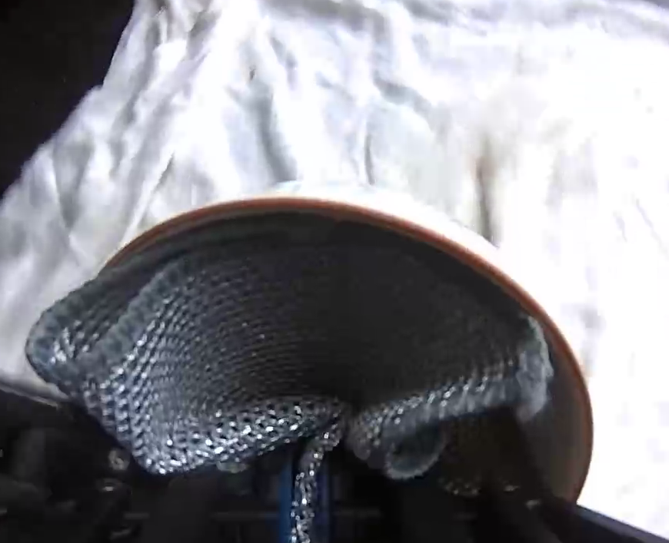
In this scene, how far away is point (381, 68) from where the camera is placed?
0.230 m

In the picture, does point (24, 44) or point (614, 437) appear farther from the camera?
point (24, 44)

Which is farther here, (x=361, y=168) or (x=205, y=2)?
(x=205, y=2)

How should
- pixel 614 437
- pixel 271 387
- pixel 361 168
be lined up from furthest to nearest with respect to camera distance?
pixel 361 168, pixel 614 437, pixel 271 387

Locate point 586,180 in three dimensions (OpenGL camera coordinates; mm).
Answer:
(88, 33, -186)

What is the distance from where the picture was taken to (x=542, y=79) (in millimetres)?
208

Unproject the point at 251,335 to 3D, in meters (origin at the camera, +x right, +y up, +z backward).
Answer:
(-0.017, -0.013, -0.120)

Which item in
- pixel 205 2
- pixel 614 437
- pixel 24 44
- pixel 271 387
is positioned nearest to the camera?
pixel 271 387

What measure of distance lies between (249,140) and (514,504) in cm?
18.5

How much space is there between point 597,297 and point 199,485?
133 mm

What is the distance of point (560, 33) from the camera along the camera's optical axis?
8.45 inches

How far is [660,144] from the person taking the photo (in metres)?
0.185

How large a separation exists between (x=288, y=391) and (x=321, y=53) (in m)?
0.170

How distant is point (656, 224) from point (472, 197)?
66 millimetres

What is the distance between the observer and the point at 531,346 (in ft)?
0.302

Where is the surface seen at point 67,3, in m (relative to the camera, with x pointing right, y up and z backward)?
(-0.177, 0.185, -0.330)

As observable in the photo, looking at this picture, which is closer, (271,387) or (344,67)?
(271,387)

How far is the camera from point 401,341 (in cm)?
11.0

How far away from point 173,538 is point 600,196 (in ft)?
0.564

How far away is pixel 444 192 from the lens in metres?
0.199

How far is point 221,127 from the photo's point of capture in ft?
0.775

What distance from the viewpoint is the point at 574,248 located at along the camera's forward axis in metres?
0.177

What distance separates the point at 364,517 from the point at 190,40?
0.781 feet
